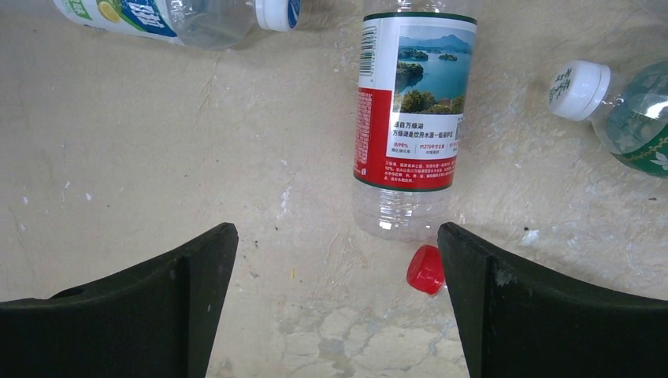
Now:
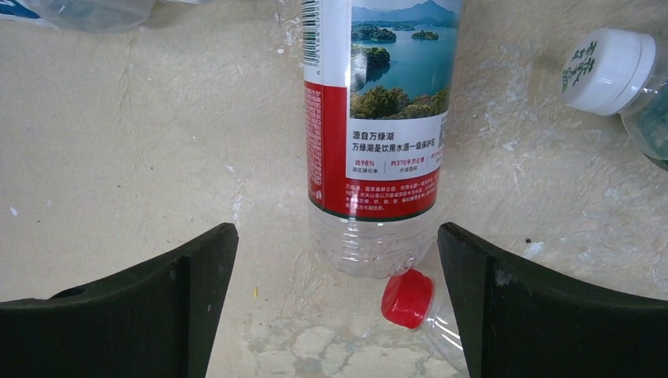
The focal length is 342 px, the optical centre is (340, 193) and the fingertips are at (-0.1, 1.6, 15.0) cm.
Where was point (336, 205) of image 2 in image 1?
[377, 178]
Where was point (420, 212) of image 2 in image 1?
[440, 187]
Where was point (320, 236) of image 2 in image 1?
[361, 207]
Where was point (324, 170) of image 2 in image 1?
[370, 151]
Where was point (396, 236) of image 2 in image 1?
[421, 205]
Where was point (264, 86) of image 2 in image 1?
[320, 96]
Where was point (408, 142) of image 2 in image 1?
[433, 131]
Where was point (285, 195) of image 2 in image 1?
[328, 186]
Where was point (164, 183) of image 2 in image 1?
[225, 173]
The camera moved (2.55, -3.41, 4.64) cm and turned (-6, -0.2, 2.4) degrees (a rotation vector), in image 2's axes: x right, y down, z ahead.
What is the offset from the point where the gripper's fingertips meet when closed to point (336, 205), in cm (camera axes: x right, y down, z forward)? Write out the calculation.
Same point in image 1: (377, 178)
Lens distortion: small
Corrected for the turn = (377, 178) rotated by (6, 0.2, -2.4) degrees = (377, 140)
Shift in y = 140 − 205 = -65 px
Pixels from centre = 140 − 193 = -53 px
Depth = (focal length × move down − pixels from centre × move ahead) ÷ shift = (342 × (-3.41) − (-53) × 4.64) ÷ (-65) = (-1166.22 − (-245.92)) ÷ (-65) = -920.3 ÷ (-65) = 14.2 cm
Right of the camera = (x − centre x) × depth ÷ focal length = (336 − 340) × 14.2 ÷ 342 = -0.2 cm
Down from the camera = (y − centre y) × depth ÷ focal length = (205 − 193) × 14.2 ÷ 342 = 0.5 cm
From the fingertips = (right, down, depth) − fingertips = (-0.2, 0.5, 14.2) − (-0.1, 1.6, 15.0) = (-0.1, -1.1, -0.8) cm
Between the fingers? maybe
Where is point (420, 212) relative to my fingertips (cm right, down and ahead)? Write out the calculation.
Same point in image 1: (440, 187)
Lens distortion: small
Corrected for the turn = (440, 187) rotated by (6, 0.2, -2.4) degrees = (441, 147)
Shift in y = 147 − 212 = -65 px
Pixels from centre = 147 − 193 = -46 px
Depth = (focal length × move down − pixels from centre × move ahead) ÷ shift = (342 × (-3.41) − (-46) × 4.64) ÷ (-65) = (-1166.22 − (-213.44)) ÷ (-65) = -952.78 ÷ (-65) = 14.7 cm
Right of the camera = (x − centre x) × depth ÷ focal length = (420 − 340) × 14.7 ÷ 342 = 3.4 cm
Down from the camera = (y − centre y) × depth ÷ focal length = (212 − 193) × 14.7 ÷ 342 = 0.8 cm
From the fingertips = (right, down, depth) − fingertips = (3.4, 0.8, 14.7) − (-0.1, 1.6, 15.0) = (3.5, -0.8, -0.3) cm
Between the fingers? maybe
